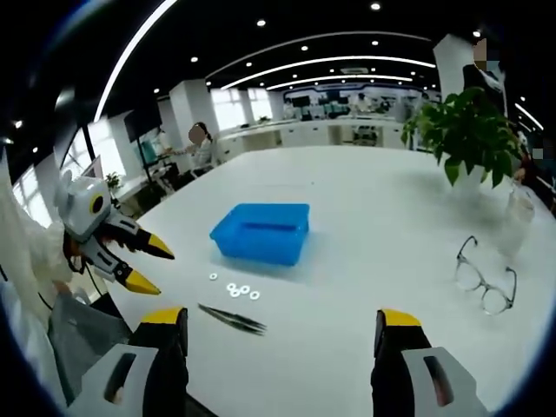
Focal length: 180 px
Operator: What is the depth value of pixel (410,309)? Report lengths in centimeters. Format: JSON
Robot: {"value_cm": 18.2}
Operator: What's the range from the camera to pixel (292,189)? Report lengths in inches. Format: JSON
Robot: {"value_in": 21.7}
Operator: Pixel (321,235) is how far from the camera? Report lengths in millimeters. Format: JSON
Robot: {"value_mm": 351}
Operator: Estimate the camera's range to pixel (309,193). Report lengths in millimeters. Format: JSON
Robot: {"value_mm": 514}
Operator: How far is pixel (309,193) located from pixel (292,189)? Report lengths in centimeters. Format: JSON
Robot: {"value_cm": 6.2}
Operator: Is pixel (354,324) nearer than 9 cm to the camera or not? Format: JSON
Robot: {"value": false}
